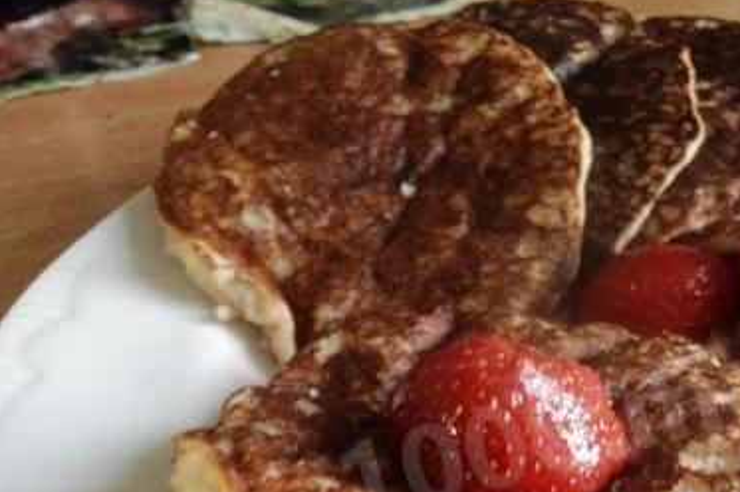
Query: What distance is the red strawberry seen at column 504, row 431 from the camera at?
Result: ~27.6 cm
